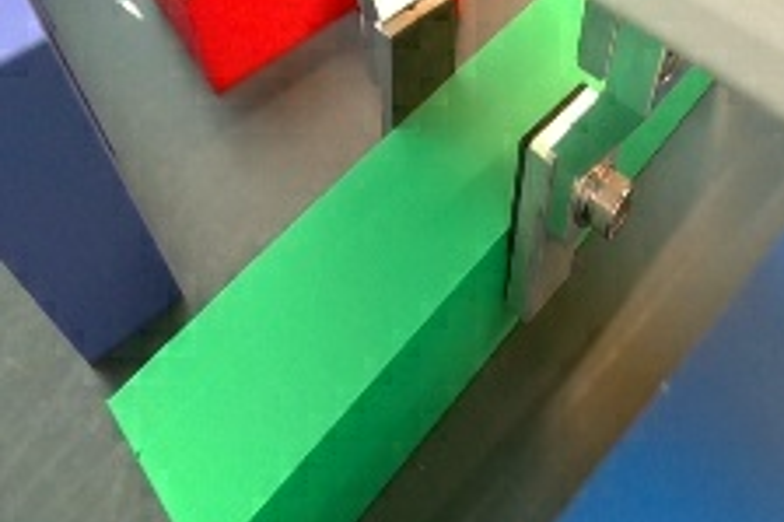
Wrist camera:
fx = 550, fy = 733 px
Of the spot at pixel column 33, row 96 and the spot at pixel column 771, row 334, the spot at pixel column 33, row 96 is higher.
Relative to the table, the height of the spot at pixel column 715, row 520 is 3.7 cm.
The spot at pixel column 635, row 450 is 3.7 cm above the table.
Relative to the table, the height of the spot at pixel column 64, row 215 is 3.7 cm.
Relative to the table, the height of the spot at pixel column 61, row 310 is 1.8 cm.
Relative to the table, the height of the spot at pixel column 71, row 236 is 3.2 cm.
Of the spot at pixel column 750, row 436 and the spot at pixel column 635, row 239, the spot at pixel column 635, row 239 is lower.
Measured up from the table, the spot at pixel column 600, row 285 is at 0.0 cm.
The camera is 13.0 cm above the table.
